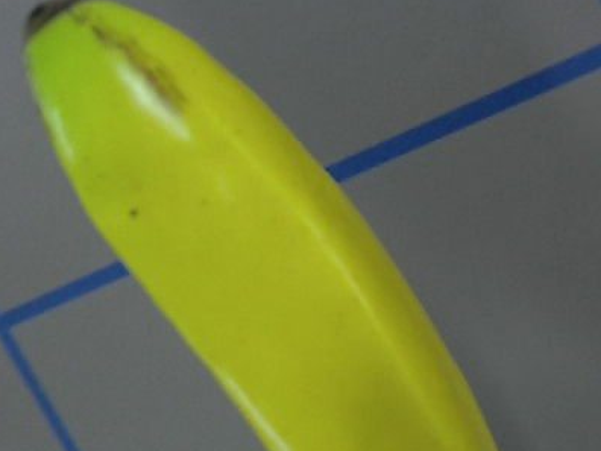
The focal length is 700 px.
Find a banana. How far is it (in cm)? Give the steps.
Pixel: (229, 225)
Endpoints: (196, 353), (371, 232)
Size in pixels = √((371 − 196)² + (353 − 232)²) = 213 px
True size ≈ 3.9 cm
Depth = focal length × true size / size in pixels = 700 × 3.9 / 213 = 12.8 cm
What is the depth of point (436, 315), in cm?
35.9
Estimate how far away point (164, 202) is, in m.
0.12
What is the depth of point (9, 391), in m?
0.44
